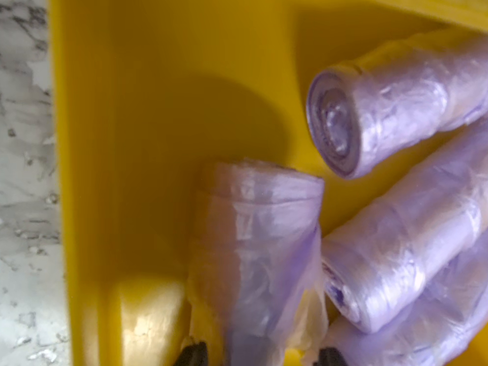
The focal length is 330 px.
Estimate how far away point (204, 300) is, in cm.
9.6
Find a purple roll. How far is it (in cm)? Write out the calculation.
Position in the image: (439, 79)
Opposite edges: (410, 37), (451, 129)
Apparent span = sqrt((451 - 410)^2 + (129 - 37)^2) = 101 px
True span ≈ 3.4 cm
Depth = focal length * true span / apparent span = 330 * 3.4 / 101 = 11.1 cm
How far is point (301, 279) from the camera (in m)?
0.098
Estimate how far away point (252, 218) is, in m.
0.094
